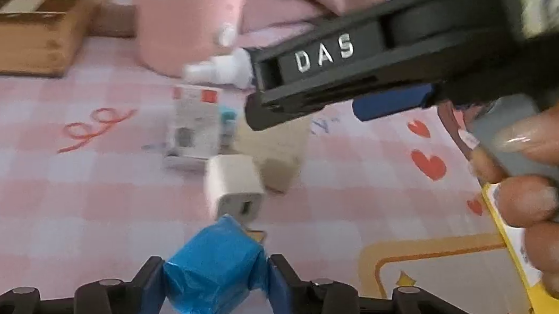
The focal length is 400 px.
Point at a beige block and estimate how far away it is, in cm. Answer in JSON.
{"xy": [282, 148], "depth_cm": 23.0}
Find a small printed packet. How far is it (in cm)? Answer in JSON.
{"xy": [192, 132], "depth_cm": 23.7}
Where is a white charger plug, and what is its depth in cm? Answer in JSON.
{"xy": [237, 188], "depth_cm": 20.4}
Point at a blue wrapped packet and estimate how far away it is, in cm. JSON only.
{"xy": [213, 276], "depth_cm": 12.8}
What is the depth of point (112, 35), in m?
0.346
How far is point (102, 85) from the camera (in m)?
0.290
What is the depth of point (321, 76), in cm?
11.2
